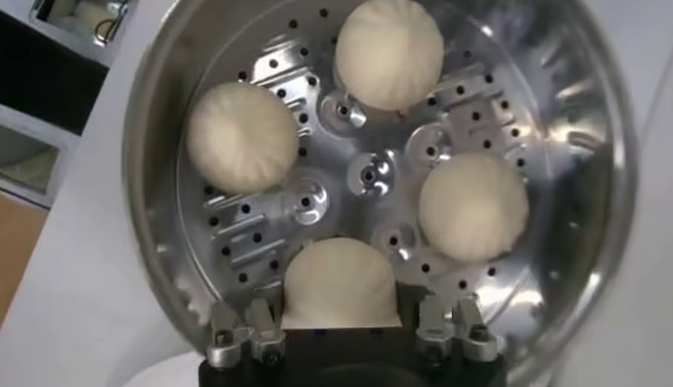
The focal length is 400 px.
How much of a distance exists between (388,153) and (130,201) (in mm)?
174

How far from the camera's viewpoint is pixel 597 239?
0.242 m

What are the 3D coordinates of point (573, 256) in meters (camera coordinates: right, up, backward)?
(0.157, -0.042, -0.259)

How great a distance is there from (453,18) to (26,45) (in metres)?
0.850

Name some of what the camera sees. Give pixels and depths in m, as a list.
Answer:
- held bun (341, 280): 0.226 m

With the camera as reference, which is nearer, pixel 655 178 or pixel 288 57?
pixel 288 57

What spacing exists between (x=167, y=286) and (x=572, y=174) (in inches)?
10.59

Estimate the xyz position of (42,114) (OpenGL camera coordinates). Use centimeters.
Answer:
(-63.9, 16.9, -84.7)

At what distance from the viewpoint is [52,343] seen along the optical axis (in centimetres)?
41.2

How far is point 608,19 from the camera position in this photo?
0.460 metres

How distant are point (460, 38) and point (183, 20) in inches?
7.62

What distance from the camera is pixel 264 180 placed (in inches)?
10.22

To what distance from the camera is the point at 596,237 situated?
24.3 centimetres

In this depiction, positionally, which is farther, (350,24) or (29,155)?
(29,155)

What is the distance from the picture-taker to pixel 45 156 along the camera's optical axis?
96.6cm

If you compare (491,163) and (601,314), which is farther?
(601,314)

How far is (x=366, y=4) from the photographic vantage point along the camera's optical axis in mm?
272

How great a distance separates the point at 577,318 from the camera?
23.0cm
